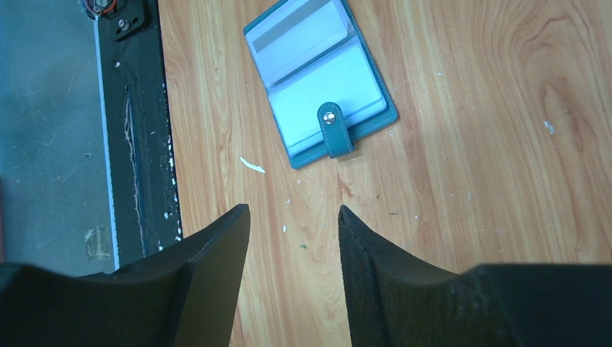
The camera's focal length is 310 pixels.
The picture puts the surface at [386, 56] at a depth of 0.255 metres.
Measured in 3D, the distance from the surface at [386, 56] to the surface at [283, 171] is 0.135 metres.
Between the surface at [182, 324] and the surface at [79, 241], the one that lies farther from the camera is the surface at [79, 241].
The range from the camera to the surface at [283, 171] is 0.297 metres.
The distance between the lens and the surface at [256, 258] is 0.308 metres.
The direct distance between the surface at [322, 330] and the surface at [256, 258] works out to 0.090 metres.
